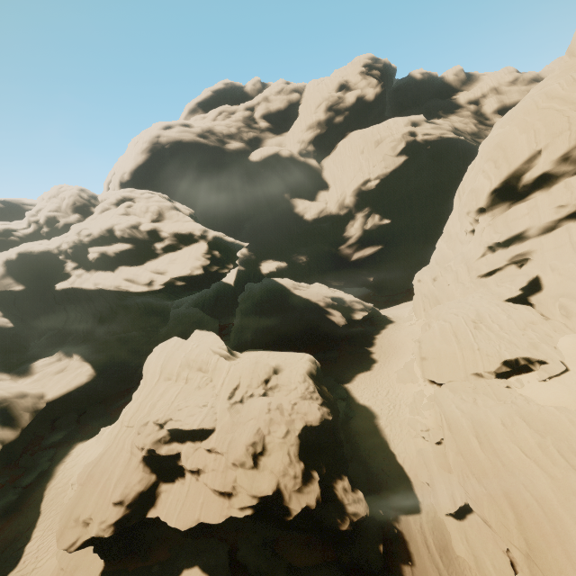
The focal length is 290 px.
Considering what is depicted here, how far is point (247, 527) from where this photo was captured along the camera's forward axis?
14.7 meters

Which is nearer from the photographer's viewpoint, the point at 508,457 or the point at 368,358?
the point at 508,457

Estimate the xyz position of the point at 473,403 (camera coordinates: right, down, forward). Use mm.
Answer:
(12251, 7623, 18984)

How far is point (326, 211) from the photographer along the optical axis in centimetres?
7238

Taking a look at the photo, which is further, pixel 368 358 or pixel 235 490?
pixel 368 358

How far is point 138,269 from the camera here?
1303 inches

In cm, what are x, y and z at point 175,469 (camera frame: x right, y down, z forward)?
(-609, 986, 1566)

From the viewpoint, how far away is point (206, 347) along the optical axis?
75.6 feet

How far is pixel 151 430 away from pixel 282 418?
7.54 m

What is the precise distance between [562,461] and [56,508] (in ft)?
97.5

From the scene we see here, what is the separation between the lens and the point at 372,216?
67.4 m

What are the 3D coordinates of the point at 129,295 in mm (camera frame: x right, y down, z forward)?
(-18374, 885, 33312)

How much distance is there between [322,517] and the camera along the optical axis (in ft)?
45.5

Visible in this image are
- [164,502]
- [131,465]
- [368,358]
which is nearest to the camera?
[164,502]

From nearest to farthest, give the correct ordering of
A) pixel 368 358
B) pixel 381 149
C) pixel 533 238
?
pixel 533 238 → pixel 368 358 → pixel 381 149

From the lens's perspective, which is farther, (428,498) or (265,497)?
(428,498)

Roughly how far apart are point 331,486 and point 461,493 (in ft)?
25.3

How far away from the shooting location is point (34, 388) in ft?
88.8

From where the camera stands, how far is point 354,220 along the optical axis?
69.9 metres

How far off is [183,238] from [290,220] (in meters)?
43.2

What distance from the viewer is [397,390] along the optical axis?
26.2m

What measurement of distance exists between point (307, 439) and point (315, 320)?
20.6 m

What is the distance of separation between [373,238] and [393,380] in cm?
4745
